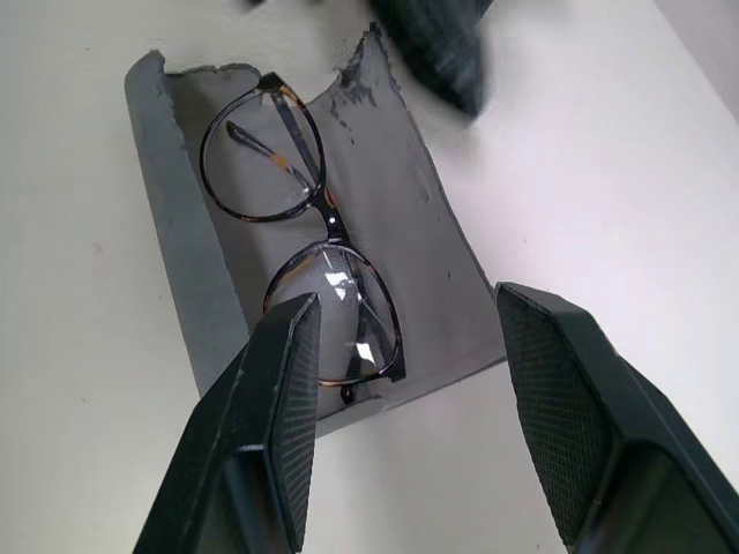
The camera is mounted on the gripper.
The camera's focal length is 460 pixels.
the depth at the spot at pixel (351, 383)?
17.9 cm
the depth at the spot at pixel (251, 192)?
19.8 cm
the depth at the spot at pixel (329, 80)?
23.9 cm
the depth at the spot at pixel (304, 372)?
7.9 cm
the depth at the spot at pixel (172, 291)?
16.2 cm
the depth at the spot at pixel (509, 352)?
9.7 cm
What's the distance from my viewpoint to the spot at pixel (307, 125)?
22.0 cm
